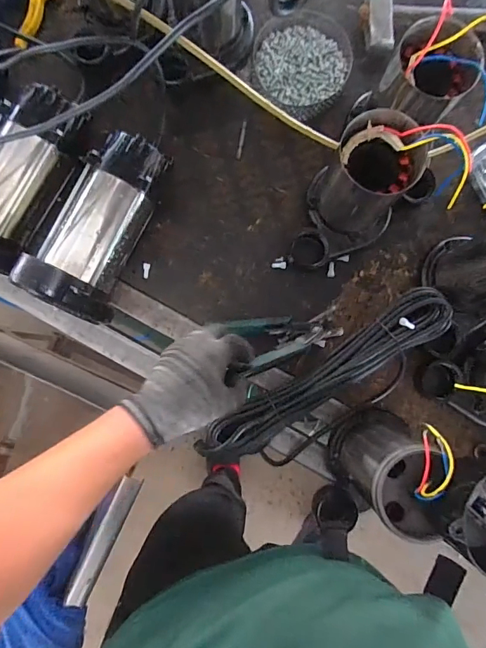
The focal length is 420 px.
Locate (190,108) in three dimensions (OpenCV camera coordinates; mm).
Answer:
(-75, -306, 598)

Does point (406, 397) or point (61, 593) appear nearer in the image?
point (61, 593)

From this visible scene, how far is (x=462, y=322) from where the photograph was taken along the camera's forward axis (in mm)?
575

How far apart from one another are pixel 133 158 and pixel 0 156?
168 millimetres

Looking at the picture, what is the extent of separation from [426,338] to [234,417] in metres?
0.27

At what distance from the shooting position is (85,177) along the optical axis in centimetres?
51.9

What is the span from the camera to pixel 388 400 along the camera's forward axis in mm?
595

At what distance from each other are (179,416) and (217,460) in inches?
35.76

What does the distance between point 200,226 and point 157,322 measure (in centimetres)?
15.2

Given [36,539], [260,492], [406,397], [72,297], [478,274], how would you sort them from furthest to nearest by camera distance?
[260,492], [406,397], [478,274], [72,297], [36,539]

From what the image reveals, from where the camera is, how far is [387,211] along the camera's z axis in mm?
572

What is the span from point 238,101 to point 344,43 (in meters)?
0.17

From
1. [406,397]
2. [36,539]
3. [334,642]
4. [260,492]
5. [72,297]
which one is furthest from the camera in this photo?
[260,492]

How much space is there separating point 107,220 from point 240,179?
0.20m

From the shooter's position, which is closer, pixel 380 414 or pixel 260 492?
pixel 380 414

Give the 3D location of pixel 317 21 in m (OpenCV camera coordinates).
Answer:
(0.108, -0.440, 0.611)

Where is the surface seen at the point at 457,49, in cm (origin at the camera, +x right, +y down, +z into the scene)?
(24.5, -31.4, 48.2)

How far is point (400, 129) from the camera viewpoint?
45.4 cm

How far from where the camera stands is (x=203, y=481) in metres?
1.30

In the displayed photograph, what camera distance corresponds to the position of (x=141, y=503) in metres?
1.24

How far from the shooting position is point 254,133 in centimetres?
60.5

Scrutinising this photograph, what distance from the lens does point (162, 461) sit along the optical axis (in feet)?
4.27

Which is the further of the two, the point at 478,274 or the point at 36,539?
the point at 478,274
